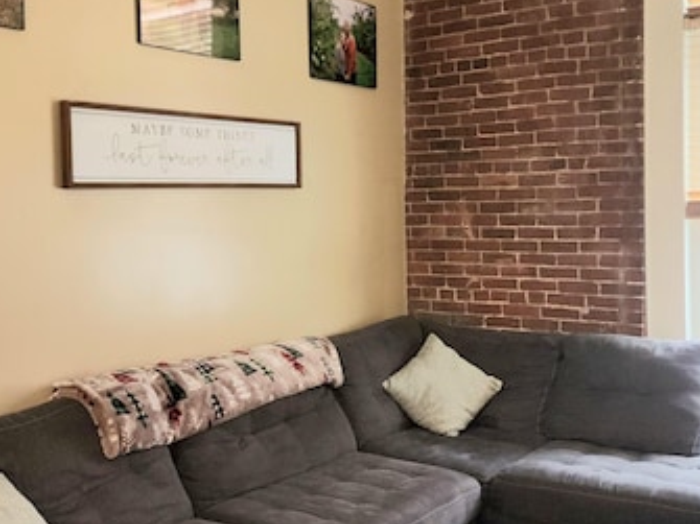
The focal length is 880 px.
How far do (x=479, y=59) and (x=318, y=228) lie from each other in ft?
3.96

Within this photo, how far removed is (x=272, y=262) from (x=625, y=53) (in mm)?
1844

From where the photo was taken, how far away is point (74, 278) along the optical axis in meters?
3.01

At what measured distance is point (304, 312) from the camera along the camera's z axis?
13.2 ft

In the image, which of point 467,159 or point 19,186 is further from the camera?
point 467,159

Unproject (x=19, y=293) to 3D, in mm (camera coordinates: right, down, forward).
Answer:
(-1049, 96, 2853)

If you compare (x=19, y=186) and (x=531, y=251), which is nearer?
(x=19, y=186)

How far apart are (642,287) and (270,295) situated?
1670 millimetres

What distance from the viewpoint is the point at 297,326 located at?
398 centimetres

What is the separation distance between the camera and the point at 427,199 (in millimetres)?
4594

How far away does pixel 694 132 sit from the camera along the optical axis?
3.78 metres

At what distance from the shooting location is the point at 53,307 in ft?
9.68

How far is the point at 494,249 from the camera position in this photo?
438 cm

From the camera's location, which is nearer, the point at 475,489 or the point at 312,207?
the point at 475,489

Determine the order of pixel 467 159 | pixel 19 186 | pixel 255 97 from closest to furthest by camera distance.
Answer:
pixel 19 186 < pixel 255 97 < pixel 467 159

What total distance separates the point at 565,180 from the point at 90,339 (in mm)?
2277

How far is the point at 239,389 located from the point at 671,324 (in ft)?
6.41

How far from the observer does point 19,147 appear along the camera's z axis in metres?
2.82

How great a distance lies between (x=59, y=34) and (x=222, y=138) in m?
0.79

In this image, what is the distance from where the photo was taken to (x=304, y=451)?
11.0ft

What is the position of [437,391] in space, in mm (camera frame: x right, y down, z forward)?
(387, 563, 3868)

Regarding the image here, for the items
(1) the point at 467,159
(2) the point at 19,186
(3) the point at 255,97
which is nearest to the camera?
(2) the point at 19,186

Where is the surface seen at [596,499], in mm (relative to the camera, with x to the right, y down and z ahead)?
(856, 822, 3060)
